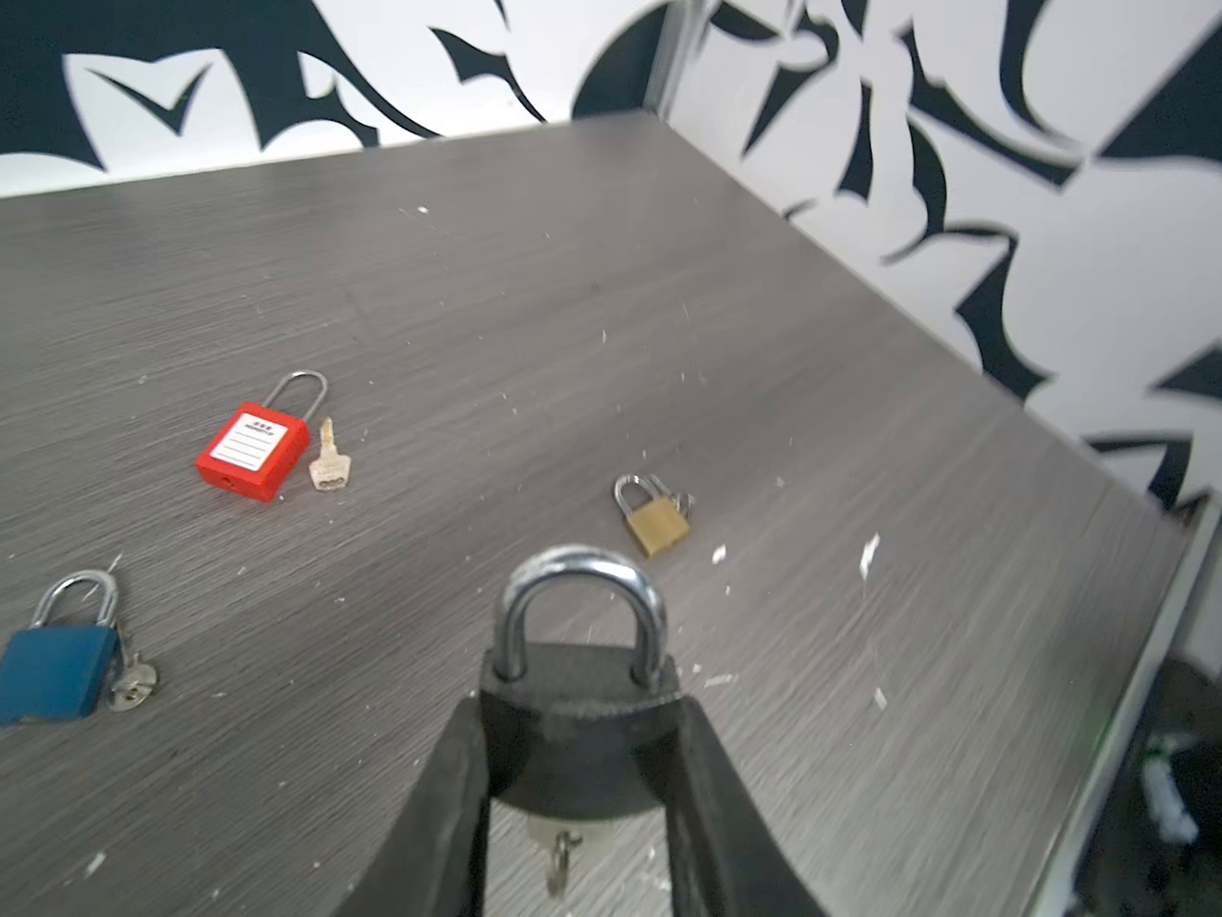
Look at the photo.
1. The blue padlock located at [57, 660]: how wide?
roughly 4.2 cm
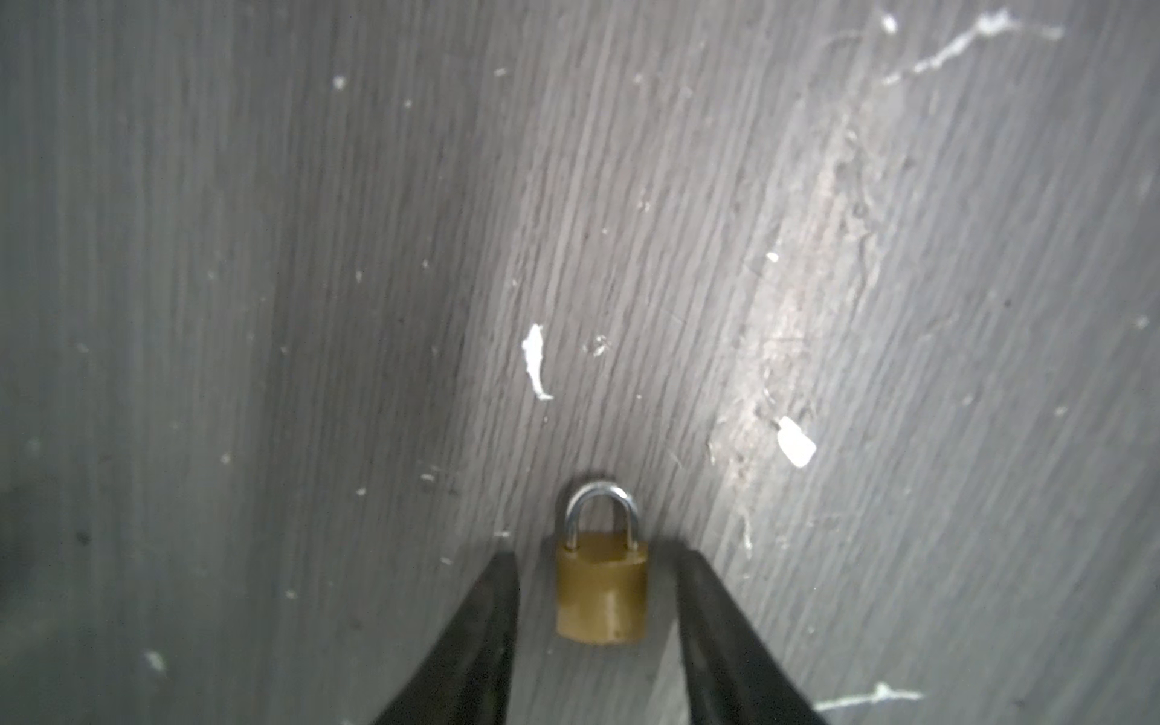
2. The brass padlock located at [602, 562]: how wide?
roughly 2.0 cm
